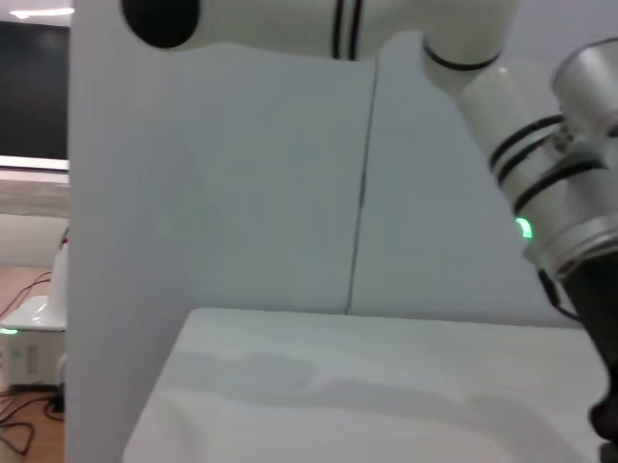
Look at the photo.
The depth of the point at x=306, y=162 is 0.79 metres.
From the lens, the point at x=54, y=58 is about 4.84 metres away.
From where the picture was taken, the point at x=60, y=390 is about 2.06 metres away.
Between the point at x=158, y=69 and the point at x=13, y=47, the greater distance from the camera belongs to the point at x=13, y=47.
